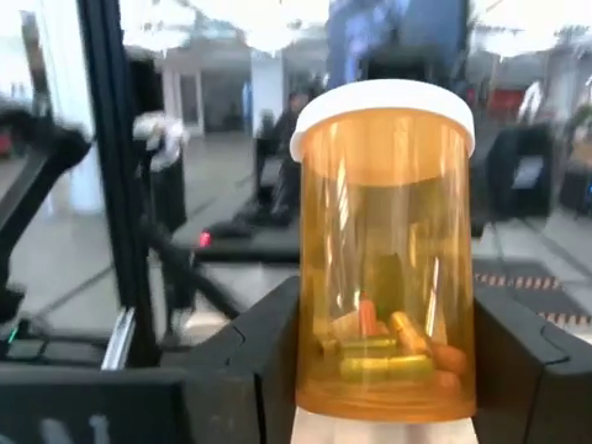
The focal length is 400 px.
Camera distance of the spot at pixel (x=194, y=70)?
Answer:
The depth is 168.6 in.
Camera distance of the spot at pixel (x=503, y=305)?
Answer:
The depth is 3.1 in.
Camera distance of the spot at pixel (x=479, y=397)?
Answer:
The depth is 3.1 in.
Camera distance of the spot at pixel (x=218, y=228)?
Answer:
The depth is 37.8 in.
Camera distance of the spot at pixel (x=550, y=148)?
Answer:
The depth is 8.6 in.
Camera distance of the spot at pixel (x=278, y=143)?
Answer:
The depth is 10.4 in.
